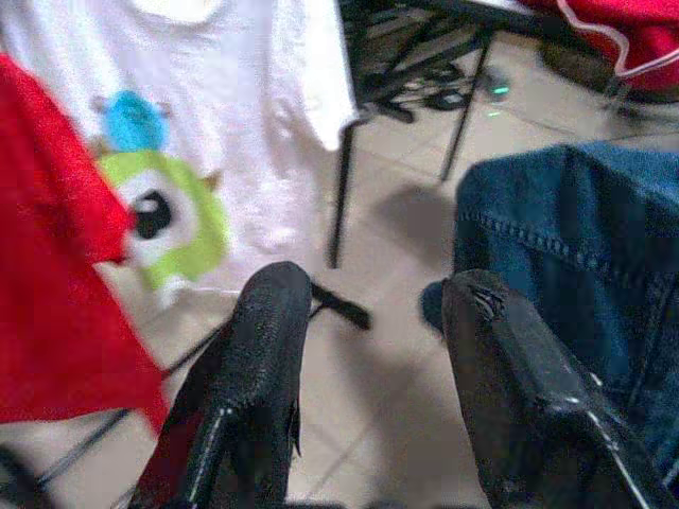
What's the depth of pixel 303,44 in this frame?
52.5 centimeters
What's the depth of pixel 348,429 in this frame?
82.3 centimeters
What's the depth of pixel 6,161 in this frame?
32.4 centimeters
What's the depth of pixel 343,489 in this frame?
75.9 centimeters
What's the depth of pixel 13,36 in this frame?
46.7 centimeters
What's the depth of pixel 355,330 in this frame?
97.6 centimeters
